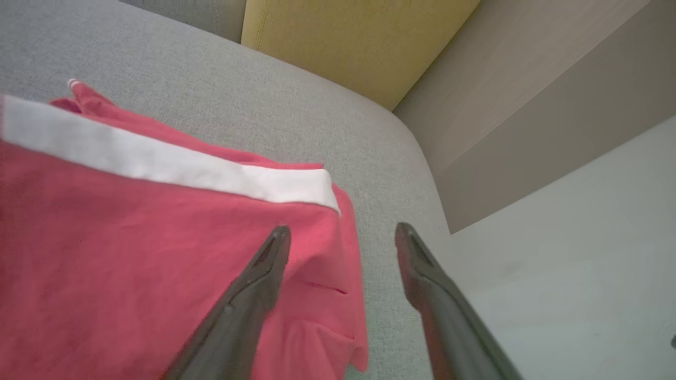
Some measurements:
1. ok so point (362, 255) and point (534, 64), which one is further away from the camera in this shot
point (534, 64)
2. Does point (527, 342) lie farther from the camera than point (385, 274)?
yes
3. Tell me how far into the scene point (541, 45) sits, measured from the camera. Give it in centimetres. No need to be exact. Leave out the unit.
30
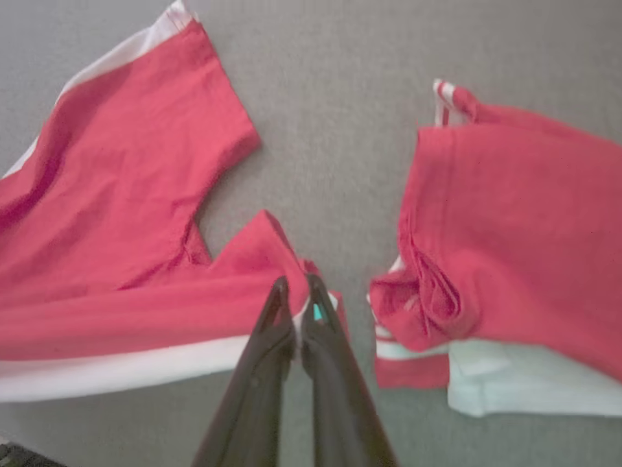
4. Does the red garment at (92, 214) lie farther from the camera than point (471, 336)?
yes
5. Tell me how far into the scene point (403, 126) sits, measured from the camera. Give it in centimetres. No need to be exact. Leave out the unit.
23
